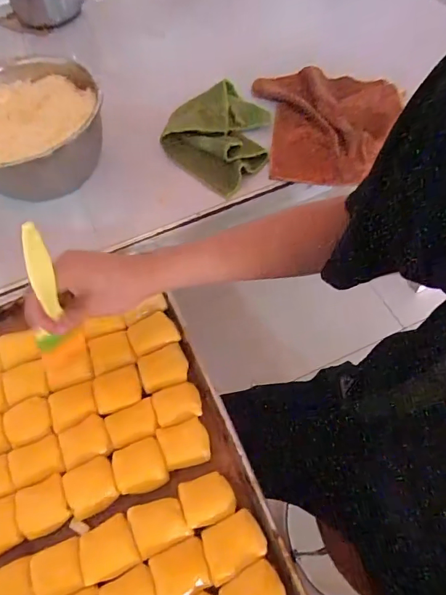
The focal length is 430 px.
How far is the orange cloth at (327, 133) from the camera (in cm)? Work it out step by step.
Endpoints: (252, 93), (402, 93)
Physical size ≈ 25.0 cm
Size in pixels = 402 - 252 = 150 px
Depth = focal length * physical size / size in pixels = 430 * 25.0 / 150 = 71.7 cm
